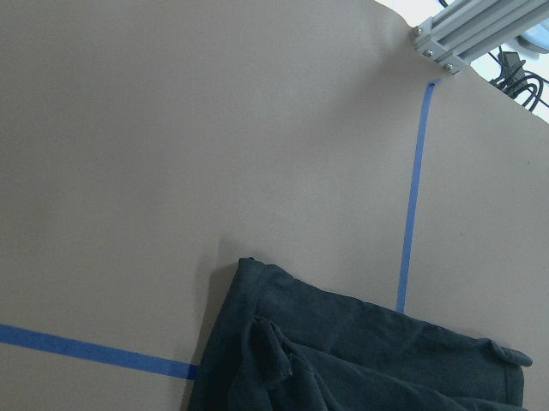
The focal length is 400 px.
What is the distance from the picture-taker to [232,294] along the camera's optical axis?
0.961 ft

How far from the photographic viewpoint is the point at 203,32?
336 mm

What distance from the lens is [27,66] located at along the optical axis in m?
0.269

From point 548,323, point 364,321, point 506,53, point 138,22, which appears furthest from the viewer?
point 506,53

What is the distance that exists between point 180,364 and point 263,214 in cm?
12.8

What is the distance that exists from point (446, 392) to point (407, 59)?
346mm

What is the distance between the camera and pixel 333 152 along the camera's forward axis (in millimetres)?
374

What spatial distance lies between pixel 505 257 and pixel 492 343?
106 millimetres

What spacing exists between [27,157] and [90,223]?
2.29 inches

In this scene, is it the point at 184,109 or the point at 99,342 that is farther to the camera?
the point at 184,109

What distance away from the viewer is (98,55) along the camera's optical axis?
0.959ft

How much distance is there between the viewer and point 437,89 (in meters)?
0.458

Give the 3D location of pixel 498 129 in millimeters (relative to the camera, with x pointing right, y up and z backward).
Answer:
(280, 98, -498)

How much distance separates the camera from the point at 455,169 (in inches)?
17.59

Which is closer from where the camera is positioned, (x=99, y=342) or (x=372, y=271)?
(x=99, y=342)

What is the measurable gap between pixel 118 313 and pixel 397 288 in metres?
0.246

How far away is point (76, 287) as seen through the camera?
0.844 ft

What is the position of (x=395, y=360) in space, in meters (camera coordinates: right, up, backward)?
(0.106, -0.135, -0.352)

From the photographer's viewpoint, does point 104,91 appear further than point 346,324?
No

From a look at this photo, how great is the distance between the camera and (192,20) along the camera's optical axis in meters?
0.333

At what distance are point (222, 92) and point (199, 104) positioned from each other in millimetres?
24

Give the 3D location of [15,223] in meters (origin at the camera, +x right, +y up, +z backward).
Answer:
(-0.162, -0.010, -0.249)

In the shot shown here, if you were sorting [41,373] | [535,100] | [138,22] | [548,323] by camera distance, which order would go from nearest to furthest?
[41,373]
[138,22]
[548,323]
[535,100]
